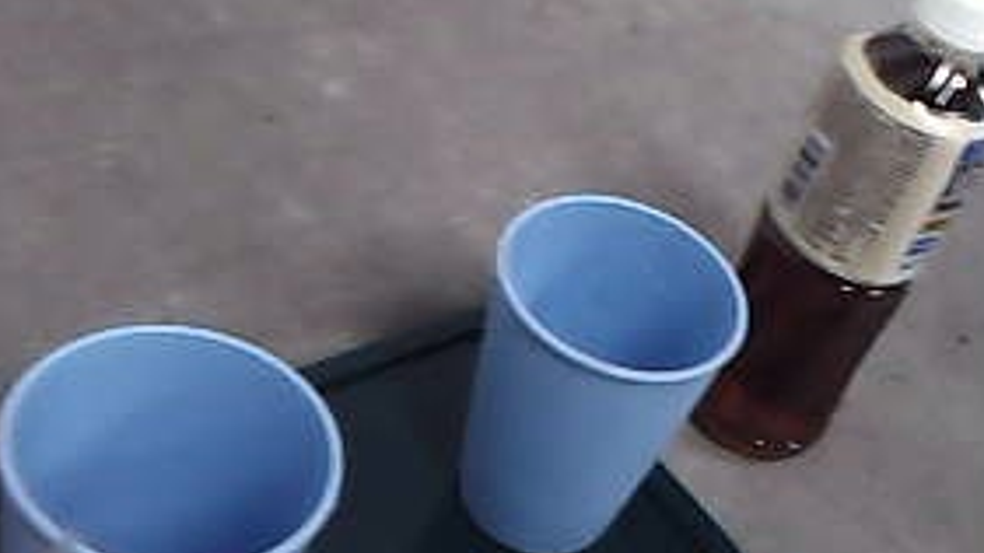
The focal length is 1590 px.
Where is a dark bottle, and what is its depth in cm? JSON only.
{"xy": [866, 222], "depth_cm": 55.3}
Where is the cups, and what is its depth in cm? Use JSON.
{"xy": [166, 537], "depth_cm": 45.8}
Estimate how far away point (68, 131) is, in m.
0.637
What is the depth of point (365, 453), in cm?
56.2
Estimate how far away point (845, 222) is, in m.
0.556
